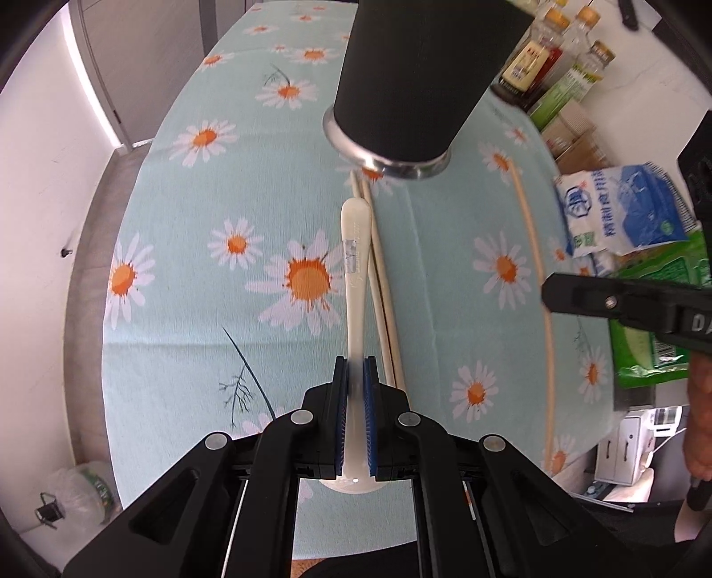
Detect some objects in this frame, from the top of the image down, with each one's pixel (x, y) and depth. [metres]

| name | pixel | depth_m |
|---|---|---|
| wooden chopstick | [376, 246] | 0.179 |
| wooden chopstick | [375, 289] | 0.169 |

